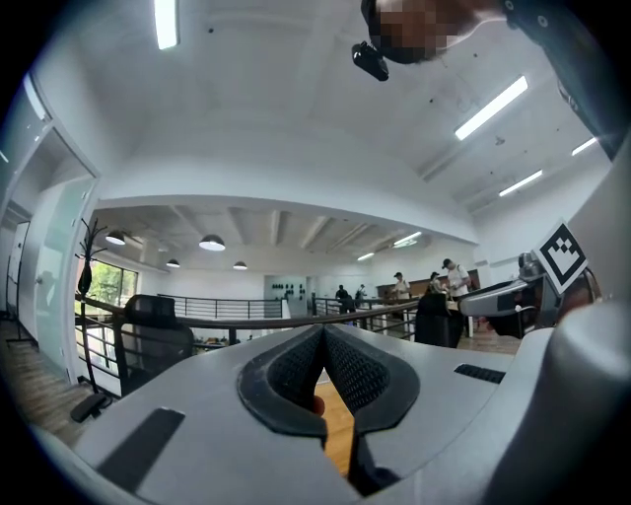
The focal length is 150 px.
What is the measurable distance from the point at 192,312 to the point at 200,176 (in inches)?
250.51

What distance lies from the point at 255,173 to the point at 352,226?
13.884 ft

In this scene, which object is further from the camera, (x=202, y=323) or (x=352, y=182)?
(x=352, y=182)

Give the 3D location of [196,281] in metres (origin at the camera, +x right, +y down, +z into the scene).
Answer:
(-5.212, 1.290, 5.183)

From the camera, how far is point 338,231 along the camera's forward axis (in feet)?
18.361

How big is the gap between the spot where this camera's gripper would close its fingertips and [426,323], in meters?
1.345

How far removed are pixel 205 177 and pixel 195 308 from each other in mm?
6290

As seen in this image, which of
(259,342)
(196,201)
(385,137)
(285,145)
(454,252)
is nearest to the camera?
(259,342)

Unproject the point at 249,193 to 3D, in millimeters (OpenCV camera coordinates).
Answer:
(-707, -584, 1371)

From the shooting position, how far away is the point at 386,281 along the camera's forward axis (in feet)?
20.001

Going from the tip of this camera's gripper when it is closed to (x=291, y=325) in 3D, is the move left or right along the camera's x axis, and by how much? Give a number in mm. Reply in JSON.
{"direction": "left", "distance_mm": 262}

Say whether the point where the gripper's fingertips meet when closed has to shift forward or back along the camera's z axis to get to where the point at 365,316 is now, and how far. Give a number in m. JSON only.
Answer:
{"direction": "forward", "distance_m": 1.364}

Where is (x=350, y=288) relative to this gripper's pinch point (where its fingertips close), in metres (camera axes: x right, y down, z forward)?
(1.449, 1.712, 6.714)

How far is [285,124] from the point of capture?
5.990 feet

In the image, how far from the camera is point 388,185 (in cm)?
218.2

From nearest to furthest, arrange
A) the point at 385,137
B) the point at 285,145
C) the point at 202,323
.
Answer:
the point at 202,323 → the point at 285,145 → the point at 385,137

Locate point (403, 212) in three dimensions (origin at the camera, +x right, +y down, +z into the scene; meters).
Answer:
(1.311, -0.605, 2.103)

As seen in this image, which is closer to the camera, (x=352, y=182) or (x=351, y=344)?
(x=351, y=344)

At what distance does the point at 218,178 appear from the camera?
51.46 inches

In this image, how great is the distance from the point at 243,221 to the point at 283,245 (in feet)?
7.615

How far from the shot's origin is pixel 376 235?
5675 millimetres

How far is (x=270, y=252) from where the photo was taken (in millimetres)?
6451

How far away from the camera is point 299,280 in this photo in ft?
22.140

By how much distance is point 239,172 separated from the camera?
4.597 feet

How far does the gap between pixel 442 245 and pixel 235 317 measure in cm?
851.4

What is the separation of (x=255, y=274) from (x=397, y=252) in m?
6.214
